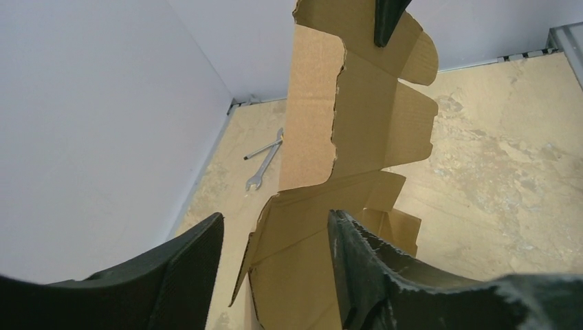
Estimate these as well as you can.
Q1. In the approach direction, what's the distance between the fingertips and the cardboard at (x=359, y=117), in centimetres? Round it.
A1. about 10 centimetres

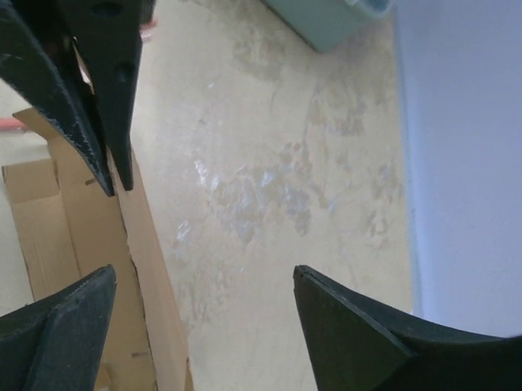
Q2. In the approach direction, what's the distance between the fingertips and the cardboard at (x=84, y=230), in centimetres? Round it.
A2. about 17 centimetres

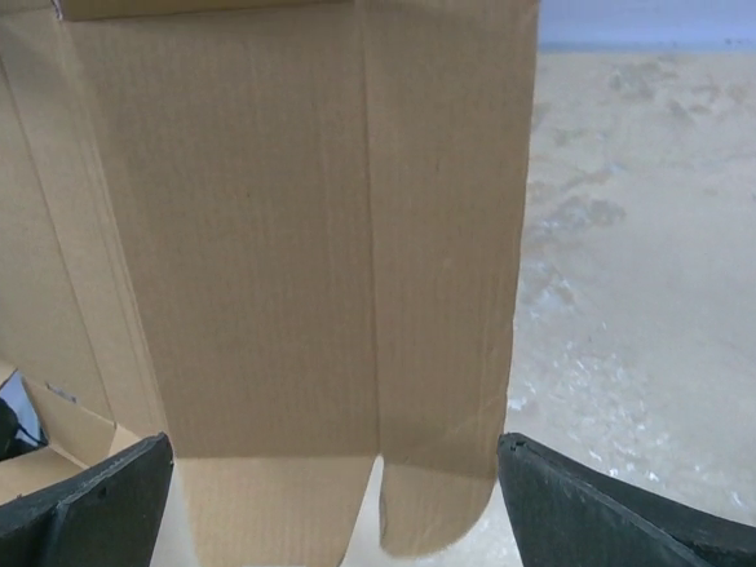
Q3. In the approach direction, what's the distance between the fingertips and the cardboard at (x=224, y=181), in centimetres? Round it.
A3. about 6 centimetres

